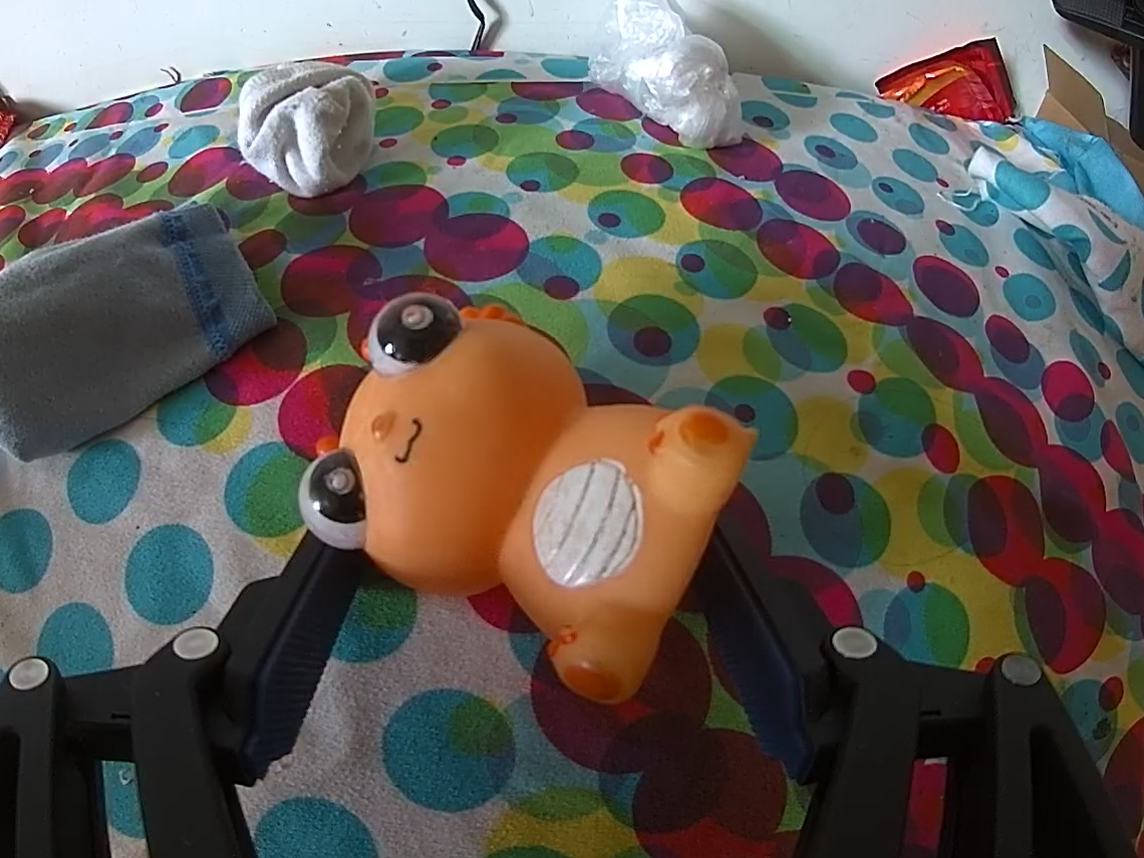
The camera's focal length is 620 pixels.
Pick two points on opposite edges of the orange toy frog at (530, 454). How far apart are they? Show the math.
True size ≈ 4.3 cm
Edge pixels: (464, 594), (572, 366)
Size in pixels = √((572 - 464)² + (594 - 366)²) = 252 px
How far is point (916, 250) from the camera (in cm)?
18.5
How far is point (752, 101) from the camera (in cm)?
24.4
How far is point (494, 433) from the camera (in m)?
0.093
